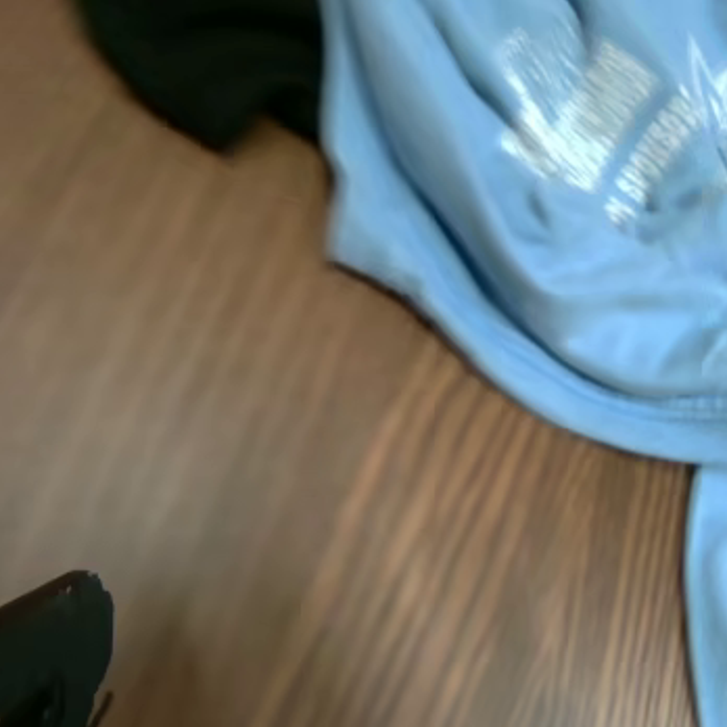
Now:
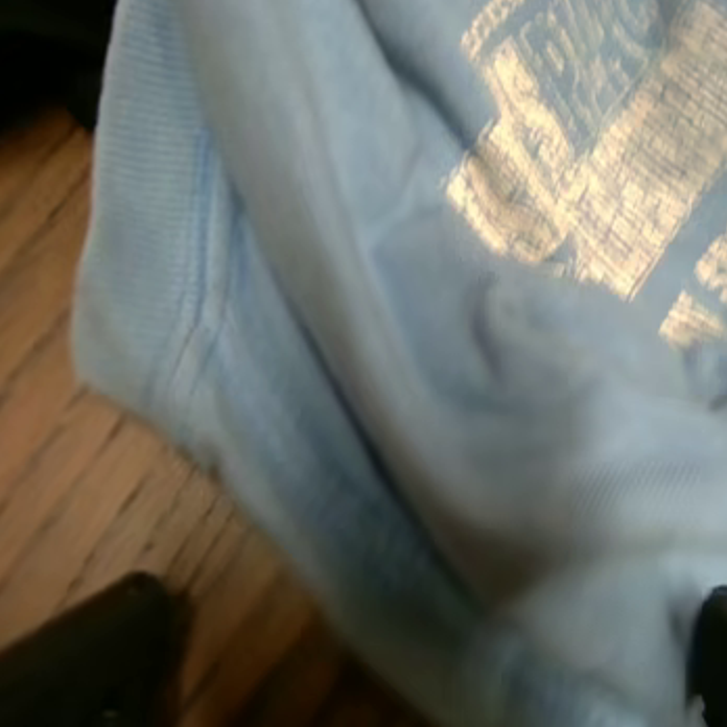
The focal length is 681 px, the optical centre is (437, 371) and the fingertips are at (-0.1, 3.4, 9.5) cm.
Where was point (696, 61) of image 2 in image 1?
[604, 71]
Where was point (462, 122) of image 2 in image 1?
[505, 112]
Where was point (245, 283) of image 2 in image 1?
[407, 201]
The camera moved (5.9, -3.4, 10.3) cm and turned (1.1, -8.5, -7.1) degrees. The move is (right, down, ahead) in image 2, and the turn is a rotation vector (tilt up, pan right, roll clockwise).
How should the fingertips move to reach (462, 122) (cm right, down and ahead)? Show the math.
In image 1: (505, 112)
Lens distortion: small
With the camera's turn undone = (505, 112) rotated by (-1.1, 8.5, 7.1) degrees = (640, 136)
Parallax in x = 640 - 462 = 178 px
Pixels from centre = 640 - 437 = 203 px
Depth = (focal length · move right - pixels from centre · move ahead) / parallax = (681 · 5.9 - 203 · 10.3) / 178 = (4017.9 - 2090.9) / 178 = 1927 / 178 = 10.8 cm
Right of the camera = (x - centre x) · depth / focal length = (462 - 437) · 10.8 / 681 = 0.4 cm
Down from the camera = (y - centre y) · depth / focal length = (122 - 371) · 10.8 / 681 = -3.9 cm
Offset = (right, down, depth) - fingertips = (0.4, -3.9, 10.8) - (-0.1, 3.4, 9.5) = (0.5, -7.3, 1.3) cm
Between the fingers? no
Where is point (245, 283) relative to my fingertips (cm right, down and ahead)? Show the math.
In image 1: (407, 201)
Lens distortion: small
With the camera's turn undone = (407, 201) rotated by (-1.1, 8.5, 7.1) degrees = (529, 218)
Parallax in x = 529 - 245 = 284 px
Pixels from centre = 529 - 437 = 92 px
Depth = (focal length · move right - pixels from centre · move ahead) / parallax = (681 · 5.9 - 92 · 10.3) / 284 = (4017.9 - 947.6) / 284 = 3070.3 / 284 = 10.8 cm
Right of the camera = (x - centre x) · depth / focal length = (245 - 437) · 10.8 / 681 = -3.0 cm
Down from the camera = (y - centre y) · depth / focal length = (283 - 371) · 10.8 / 681 = -1.4 cm
Offset = (right, down, depth) - fingertips = (-3.0, -1.4, 10.8) - (-0.1, 3.4, 9.5) = (-2.9, -4.8, 1.3) cm
Between the fingers? no
